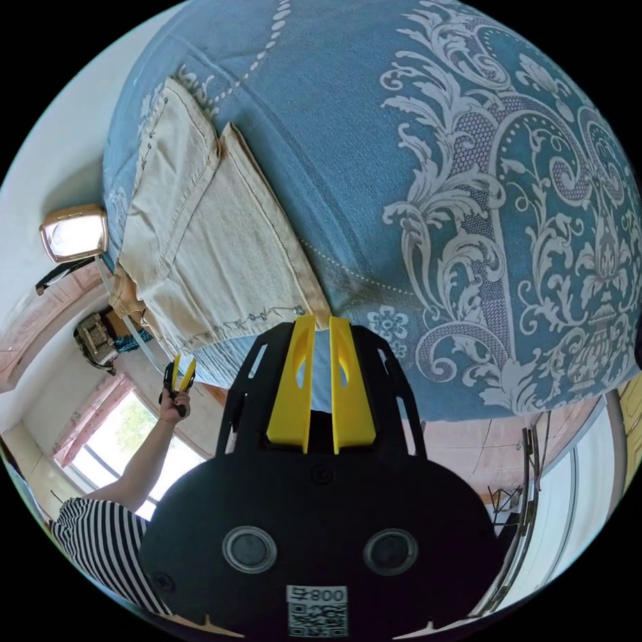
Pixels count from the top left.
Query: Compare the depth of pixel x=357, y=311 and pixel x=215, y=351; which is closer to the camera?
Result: pixel x=357, y=311
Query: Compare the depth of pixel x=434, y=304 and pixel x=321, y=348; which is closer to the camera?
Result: pixel x=434, y=304
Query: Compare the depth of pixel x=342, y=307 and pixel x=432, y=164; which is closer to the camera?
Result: pixel x=432, y=164
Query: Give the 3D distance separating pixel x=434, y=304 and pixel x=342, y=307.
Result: approx. 9.9 cm
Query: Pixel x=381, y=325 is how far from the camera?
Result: approx. 21.1 cm
